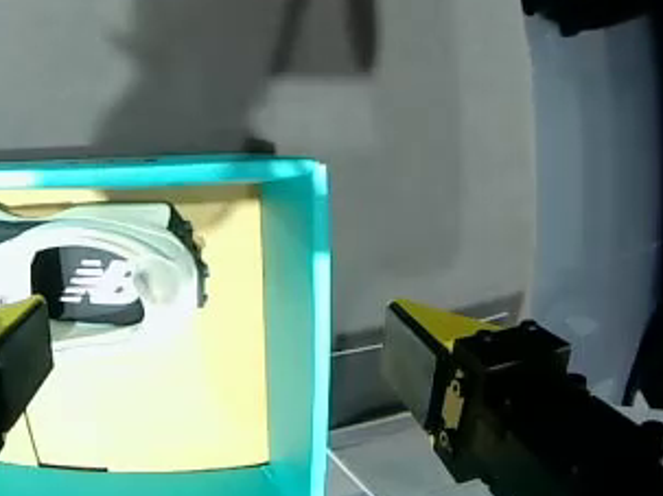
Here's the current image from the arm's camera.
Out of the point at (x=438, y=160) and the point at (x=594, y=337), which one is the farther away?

point at (x=594, y=337)

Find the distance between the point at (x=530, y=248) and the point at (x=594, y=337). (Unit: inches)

64.6

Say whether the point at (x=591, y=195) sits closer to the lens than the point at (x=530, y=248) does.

nope

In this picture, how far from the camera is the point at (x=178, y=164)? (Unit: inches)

8.1

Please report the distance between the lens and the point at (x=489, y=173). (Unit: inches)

16.6

